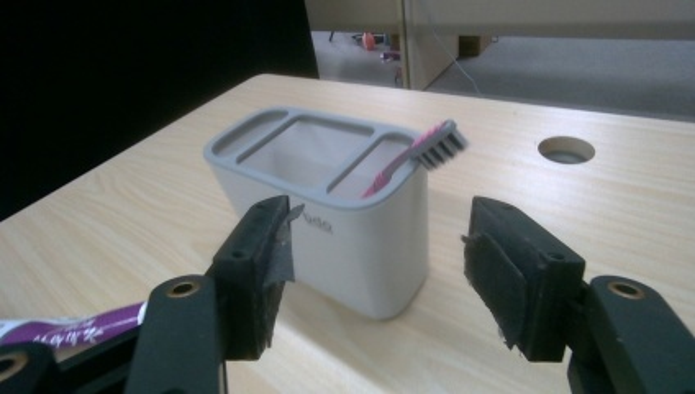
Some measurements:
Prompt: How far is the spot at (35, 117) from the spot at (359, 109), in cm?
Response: 76.8 cm

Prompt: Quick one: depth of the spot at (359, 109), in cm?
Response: 50.1 cm

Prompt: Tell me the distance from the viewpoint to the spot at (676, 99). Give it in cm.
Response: 146.4 cm

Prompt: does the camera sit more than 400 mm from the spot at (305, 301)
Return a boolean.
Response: False

